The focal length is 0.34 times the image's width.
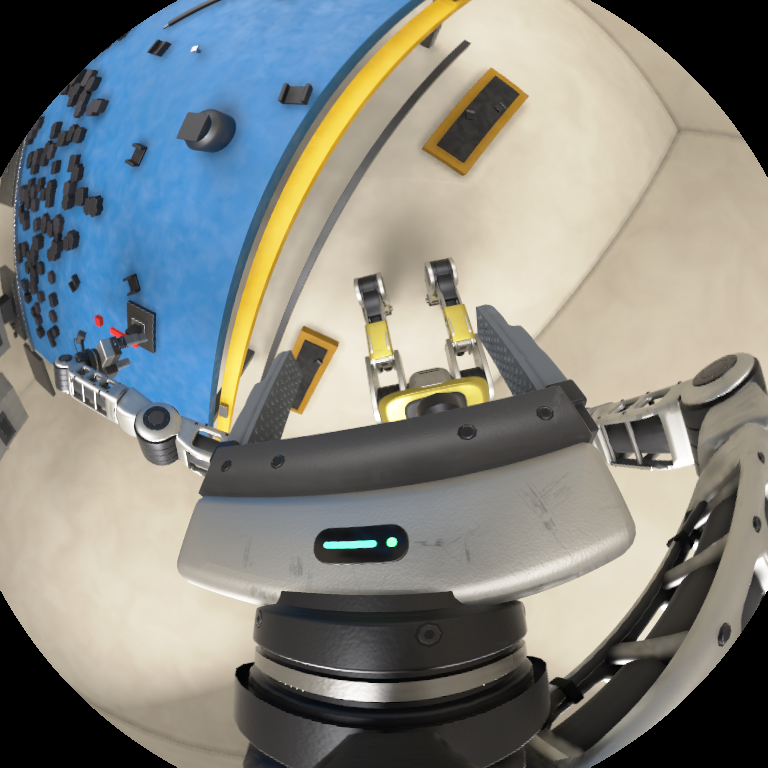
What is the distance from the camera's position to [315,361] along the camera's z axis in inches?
55.34

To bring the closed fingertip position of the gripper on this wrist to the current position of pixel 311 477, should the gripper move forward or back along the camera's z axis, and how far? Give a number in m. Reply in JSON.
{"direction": "back", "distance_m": 0.091}

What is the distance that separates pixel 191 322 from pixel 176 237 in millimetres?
225

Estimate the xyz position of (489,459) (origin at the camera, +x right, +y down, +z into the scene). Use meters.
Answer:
(0.023, 0.016, 0.052)

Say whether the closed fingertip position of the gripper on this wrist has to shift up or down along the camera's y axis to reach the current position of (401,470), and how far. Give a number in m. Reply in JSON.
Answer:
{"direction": "down", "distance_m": 0.044}

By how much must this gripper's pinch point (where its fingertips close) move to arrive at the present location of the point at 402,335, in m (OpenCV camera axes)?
(0.101, -0.240, 1.264)

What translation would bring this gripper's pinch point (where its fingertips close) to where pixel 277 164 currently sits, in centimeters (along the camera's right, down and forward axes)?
(-20.1, -39.0, 19.4)

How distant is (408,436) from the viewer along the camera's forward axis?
0.063 metres

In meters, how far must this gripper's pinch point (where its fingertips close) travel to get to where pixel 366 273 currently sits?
1.166

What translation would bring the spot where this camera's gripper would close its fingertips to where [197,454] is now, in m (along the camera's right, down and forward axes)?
(-0.275, 0.129, 0.159)

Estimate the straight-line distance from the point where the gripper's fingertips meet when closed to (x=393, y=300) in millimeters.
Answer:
1205

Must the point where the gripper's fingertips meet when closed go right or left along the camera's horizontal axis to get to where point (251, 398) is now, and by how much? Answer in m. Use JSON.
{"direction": "left", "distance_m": 0.066}

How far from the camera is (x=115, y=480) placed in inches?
47.70

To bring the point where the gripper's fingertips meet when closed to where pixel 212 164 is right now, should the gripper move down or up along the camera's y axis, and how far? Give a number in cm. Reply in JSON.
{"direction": "up", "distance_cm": 41.9}

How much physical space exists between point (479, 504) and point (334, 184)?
1279 mm

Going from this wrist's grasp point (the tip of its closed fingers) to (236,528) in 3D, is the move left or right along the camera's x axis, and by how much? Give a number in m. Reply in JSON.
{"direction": "left", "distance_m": 0.036}

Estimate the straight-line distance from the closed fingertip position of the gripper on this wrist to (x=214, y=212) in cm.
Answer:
53.8

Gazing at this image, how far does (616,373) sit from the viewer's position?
852 millimetres

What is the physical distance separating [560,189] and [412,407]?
1.350 meters

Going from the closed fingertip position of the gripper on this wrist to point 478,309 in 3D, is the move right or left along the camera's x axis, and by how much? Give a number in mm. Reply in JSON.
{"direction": "right", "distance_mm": 52}
